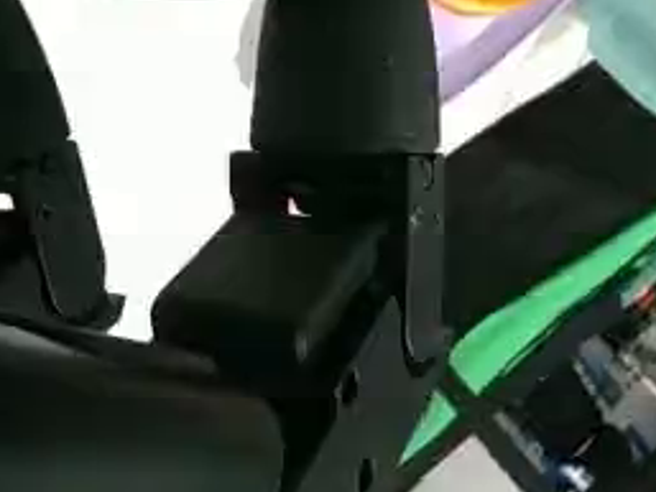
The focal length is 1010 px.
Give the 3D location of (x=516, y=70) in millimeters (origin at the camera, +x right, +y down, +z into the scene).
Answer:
(114, -108, 605)

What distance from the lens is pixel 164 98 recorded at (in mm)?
326

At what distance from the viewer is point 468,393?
0.931 meters

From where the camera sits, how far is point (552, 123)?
107.8cm

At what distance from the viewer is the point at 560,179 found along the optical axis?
41.91 inches

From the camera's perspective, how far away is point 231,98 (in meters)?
0.362

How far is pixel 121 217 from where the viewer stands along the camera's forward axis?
37.9cm

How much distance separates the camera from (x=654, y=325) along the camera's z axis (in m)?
5.033

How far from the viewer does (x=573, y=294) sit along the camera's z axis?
45.02 inches

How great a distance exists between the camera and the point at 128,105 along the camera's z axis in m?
0.312
